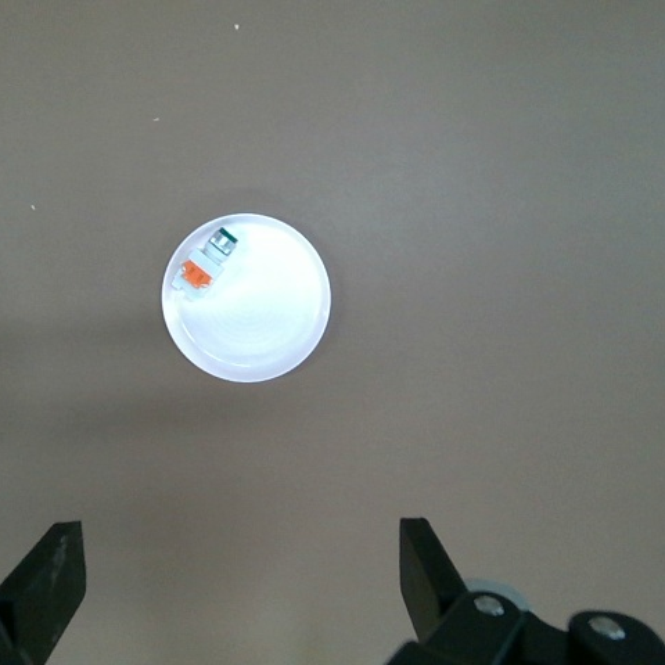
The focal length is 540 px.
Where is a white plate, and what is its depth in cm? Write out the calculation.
Position in the image: (262, 340)
Endpoints: (161, 298), (330, 298)
Span in the image = 330 - 161 = 169 px
Actual span ≈ 18.5 cm
Depth = focal length × actual span / span in the image = 540 × 18.5 / 169 = 59.1 cm
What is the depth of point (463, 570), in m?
0.64
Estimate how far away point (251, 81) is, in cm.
56.8
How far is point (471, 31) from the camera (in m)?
0.56
